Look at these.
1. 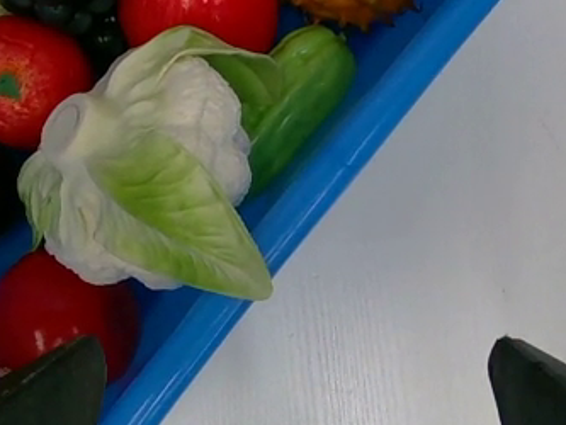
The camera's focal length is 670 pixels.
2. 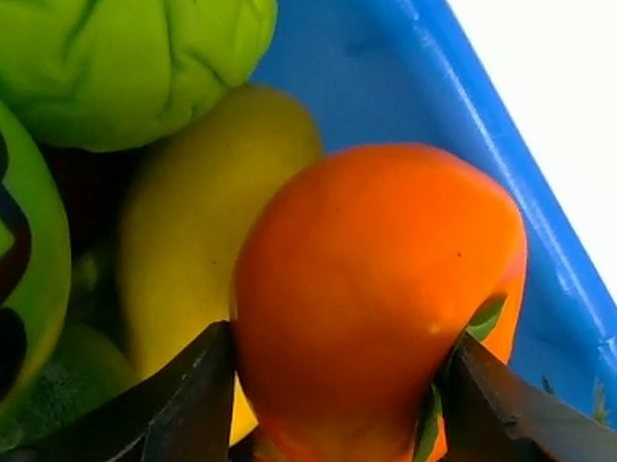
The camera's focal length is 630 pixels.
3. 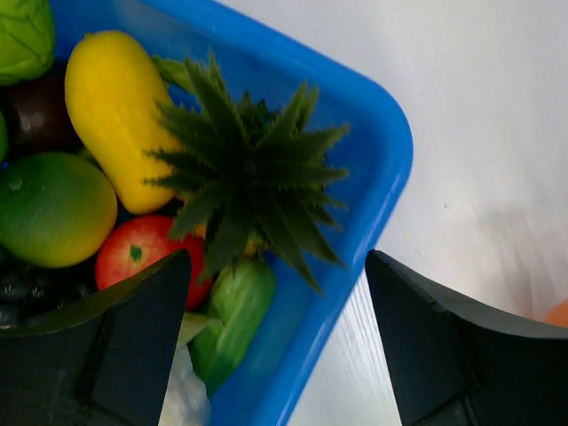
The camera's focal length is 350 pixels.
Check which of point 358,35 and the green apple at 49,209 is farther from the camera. The farther one is point 358,35.
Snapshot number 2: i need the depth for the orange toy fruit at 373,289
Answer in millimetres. Looks like 118 mm.
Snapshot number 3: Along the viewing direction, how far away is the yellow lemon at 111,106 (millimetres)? It's about 215 mm away.
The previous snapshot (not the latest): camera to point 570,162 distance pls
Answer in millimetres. Around 344 mm.
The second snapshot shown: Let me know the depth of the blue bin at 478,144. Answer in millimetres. 157 mm or so.
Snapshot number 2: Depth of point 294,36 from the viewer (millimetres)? Estimated at 164 mm.
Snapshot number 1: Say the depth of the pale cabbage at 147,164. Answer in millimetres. The camera is 254 mm from the pale cabbage at 147,164.
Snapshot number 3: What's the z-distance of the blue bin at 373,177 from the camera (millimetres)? 183 mm from the camera.
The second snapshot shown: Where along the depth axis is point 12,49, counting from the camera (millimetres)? 110 mm or so.
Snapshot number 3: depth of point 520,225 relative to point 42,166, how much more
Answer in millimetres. 98 mm, approximately.
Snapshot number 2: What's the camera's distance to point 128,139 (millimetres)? Roughly 135 mm from the viewpoint.
